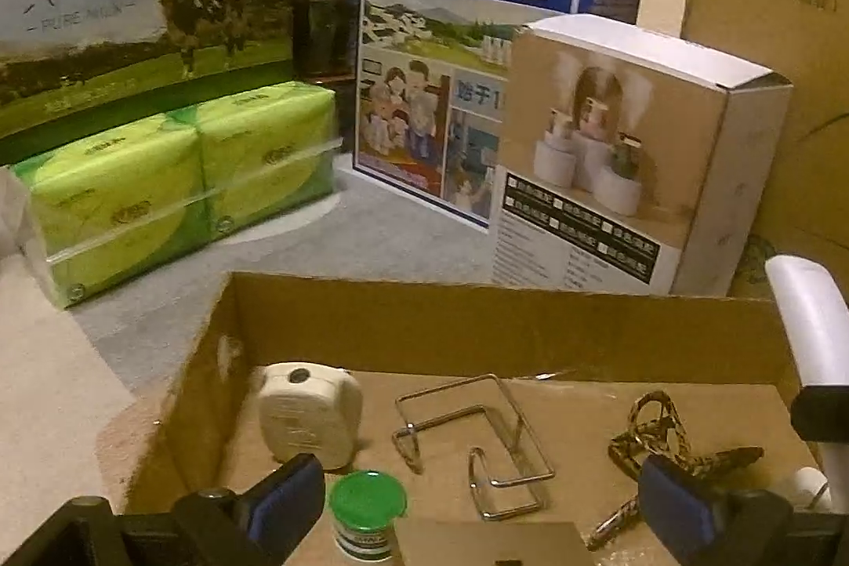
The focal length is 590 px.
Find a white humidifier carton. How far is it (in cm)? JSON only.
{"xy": [647, 153], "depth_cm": 27.7}
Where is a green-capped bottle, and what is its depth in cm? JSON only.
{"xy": [368, 513], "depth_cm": 21.1}
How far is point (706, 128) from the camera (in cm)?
25.0
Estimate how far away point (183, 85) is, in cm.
38.5
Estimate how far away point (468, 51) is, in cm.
40.9
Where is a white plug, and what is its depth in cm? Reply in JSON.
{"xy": [306, 411], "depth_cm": 23.6}
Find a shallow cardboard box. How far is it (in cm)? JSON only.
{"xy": [499, 310], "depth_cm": 29.8}
